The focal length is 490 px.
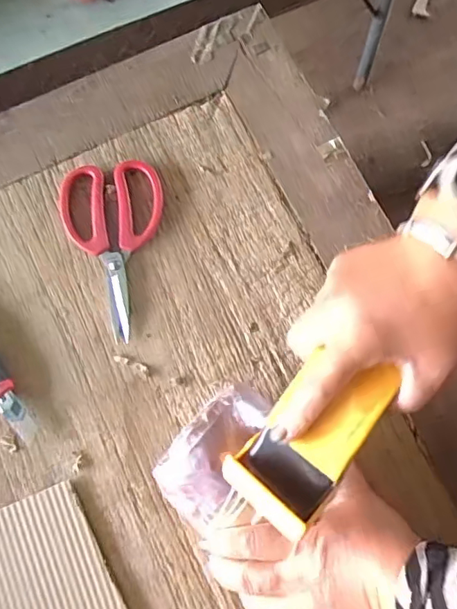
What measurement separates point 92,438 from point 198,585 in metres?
0.167

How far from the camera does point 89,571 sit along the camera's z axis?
0.455m

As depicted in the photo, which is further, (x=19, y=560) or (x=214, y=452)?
(x=19, y=560)

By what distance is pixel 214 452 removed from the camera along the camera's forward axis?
37.3 centimetres

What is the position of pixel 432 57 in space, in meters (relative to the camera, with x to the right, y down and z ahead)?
(0.571, -0.693, 1.374)

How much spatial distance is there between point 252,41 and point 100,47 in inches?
10.82

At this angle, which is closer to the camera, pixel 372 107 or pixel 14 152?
pixel 14 152

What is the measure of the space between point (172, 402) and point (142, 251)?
0.156 metres

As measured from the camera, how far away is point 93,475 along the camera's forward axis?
1.534ft

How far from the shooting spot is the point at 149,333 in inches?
19.49

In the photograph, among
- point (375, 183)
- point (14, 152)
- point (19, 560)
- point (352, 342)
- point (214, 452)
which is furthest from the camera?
point (375, 183)

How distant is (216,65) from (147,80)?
0.079 meters

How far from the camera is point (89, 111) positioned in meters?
0.544

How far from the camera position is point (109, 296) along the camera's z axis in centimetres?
50.4

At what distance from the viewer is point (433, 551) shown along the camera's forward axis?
298 millimetres

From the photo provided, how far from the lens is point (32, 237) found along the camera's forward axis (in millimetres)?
511

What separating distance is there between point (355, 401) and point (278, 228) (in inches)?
10.40

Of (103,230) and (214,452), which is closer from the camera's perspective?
(214,452)

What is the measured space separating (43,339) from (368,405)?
32.7cm

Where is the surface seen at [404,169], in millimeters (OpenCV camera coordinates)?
(448, -342, 1247)

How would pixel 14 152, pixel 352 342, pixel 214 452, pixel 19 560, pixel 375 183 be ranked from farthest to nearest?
pixel 375 183
pixel 14 152
pixel 19 560
pixel 214 452
pixel 352 342

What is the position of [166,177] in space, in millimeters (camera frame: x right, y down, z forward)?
(-68, -139, 537)

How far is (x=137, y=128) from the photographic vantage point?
0.539m
